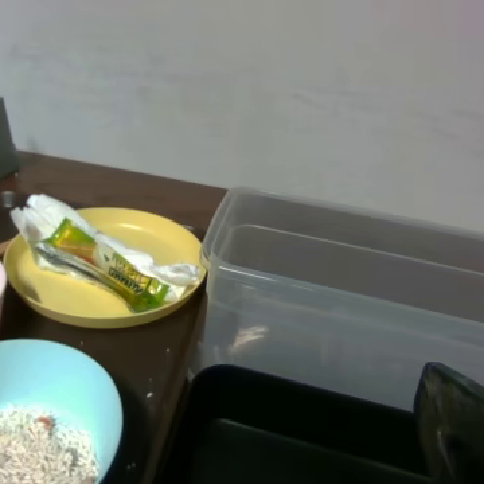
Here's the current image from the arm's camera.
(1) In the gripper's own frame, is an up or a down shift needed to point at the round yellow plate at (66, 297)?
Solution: It's down in the gripper's frame.
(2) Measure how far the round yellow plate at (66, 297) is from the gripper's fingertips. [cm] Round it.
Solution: I estimate 31 cm.
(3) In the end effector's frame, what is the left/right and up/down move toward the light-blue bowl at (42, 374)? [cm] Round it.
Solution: Move 10 cm to the left and 12 cm down.
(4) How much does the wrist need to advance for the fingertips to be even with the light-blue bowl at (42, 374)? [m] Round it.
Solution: 0.14 m in the pointing direction.
